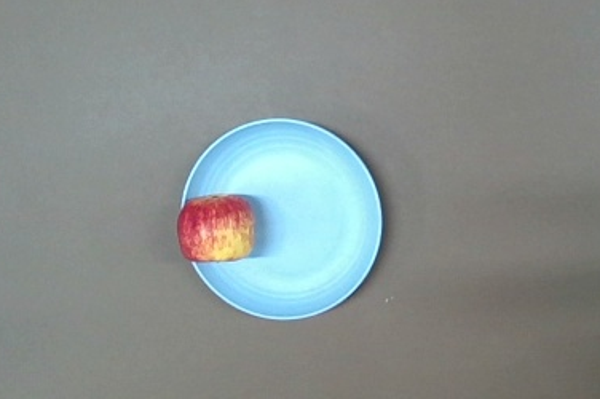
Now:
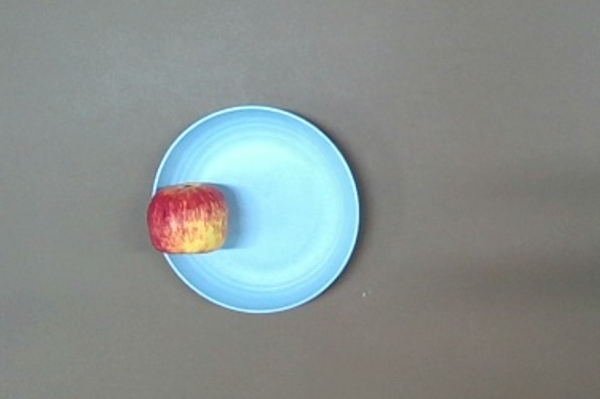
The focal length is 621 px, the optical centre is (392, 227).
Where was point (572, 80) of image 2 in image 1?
[585, 88]
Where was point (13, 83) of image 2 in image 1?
[46, 102]
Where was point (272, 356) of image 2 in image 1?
[297, 363]
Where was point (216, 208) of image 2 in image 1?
[243, 217]
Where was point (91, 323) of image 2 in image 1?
[121, 333]
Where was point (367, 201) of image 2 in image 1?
[389, 210]
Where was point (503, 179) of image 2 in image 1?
[520, 185]
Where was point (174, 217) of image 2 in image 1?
[204, 226]
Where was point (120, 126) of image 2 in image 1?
[149, 141]
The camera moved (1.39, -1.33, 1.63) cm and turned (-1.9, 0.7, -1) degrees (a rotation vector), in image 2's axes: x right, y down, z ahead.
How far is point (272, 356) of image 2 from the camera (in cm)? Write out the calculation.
Match in image 1: (297, 363)
Lens distortion: small
Without the rotation = (297, 363) rotated by (1.9, -0.7, 1) degrees = (288, 340)
Disparity in x = 288 − 272 = 16 px
Pixels from centre = 288 − 392 = -104 px
Depth = (focal length × move right − pixels from centre × move ahead) / disparity = (621 × 1.39 − (-104) × 1.63) / 16 = (863.19 − (-169.52)) / 16 = 1032.71 / 16 = 64.5 cm
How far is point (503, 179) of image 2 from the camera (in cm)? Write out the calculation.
Match in image 1: (520, 185)
Lens distortion: small
Without the rotation = (520, 185) rotated by (1.9, -0.7, 1) degrees = (513, 167)
Disparity in y = 167 − 179 = -12 px
Pixels from centre = 167 − 227 = -60 px
Depth = (focal length × move down − pixels from centre × move ahead) / disparity = (621 × (-1.33) − (-60) × 1.63) / (-12) = (-825.93 − (-97.8)) / (-12) = -728.13 / (-12) = 60.7 cm
